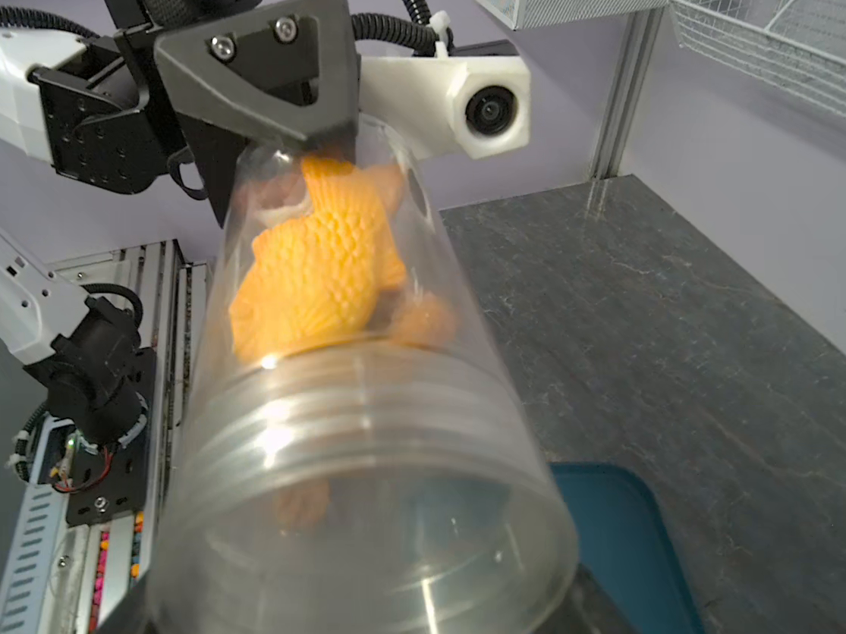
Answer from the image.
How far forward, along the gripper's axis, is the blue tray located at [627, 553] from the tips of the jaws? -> Still 23.1 cm.
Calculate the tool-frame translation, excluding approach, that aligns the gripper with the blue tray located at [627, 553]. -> It's 22.6 cm right and 28.9 cm down.
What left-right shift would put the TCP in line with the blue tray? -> 22.6 cm right.
